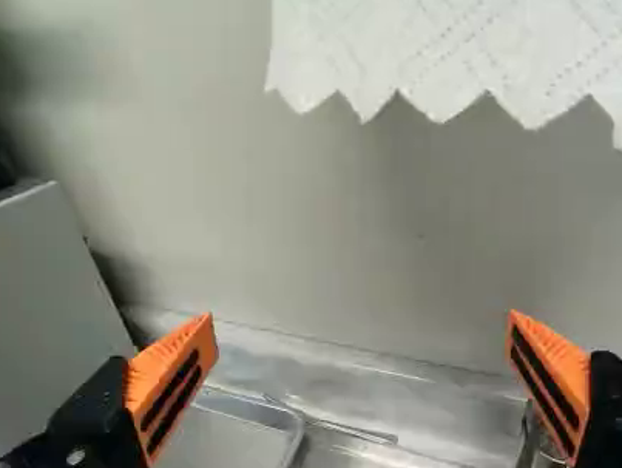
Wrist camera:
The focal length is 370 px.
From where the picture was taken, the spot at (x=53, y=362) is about 16 in away.
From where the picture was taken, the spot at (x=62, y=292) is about 16 in away.
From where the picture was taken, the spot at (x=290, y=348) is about 19 in away.
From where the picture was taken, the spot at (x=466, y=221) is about 13 in away.
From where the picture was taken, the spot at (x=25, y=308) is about 15 in away.
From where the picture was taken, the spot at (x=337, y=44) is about 4 in away.
